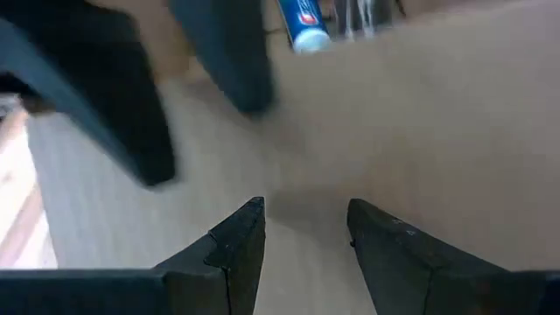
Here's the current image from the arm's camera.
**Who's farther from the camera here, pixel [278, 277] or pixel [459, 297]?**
pixel [278, 277]

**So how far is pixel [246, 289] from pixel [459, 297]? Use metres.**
0.049 meters

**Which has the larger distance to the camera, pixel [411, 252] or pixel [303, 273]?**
pixel [303, 273]

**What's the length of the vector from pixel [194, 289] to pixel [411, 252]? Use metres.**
0.049 meters

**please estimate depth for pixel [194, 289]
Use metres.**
0.042 meters

